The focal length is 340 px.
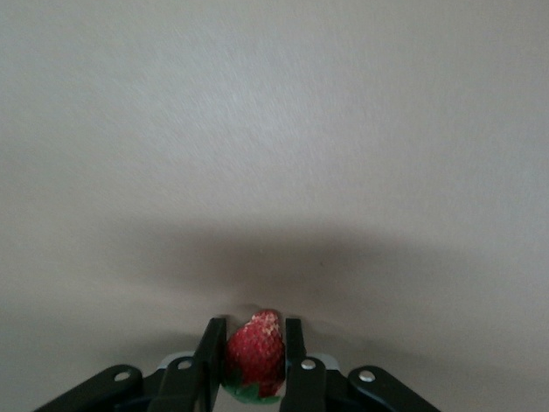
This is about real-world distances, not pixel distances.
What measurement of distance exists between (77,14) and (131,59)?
0.030 meters

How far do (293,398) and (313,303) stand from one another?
7.1 centimetres

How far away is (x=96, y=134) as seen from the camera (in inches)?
6.12

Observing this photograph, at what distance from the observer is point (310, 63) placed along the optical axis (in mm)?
153

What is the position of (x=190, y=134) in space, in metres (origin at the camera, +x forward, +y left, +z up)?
(0.156, 0.039, 0.033)

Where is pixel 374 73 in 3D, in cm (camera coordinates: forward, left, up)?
(15.4, -4.5, 6.0)

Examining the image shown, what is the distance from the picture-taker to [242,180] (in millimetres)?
157

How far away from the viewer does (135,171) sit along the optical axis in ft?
0.514

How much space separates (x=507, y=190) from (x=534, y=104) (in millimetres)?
41

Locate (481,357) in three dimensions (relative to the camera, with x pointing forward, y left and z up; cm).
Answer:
(16.4, -10.2, -7.4)

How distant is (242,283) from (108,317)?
0.067 metres

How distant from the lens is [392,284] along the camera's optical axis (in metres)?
0.161

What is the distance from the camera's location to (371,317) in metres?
0.162

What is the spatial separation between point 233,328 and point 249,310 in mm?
12

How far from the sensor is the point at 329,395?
0.348 ft

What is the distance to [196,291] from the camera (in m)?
0.161

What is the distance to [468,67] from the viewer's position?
154 mm

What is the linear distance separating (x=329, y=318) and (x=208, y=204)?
0.079 m
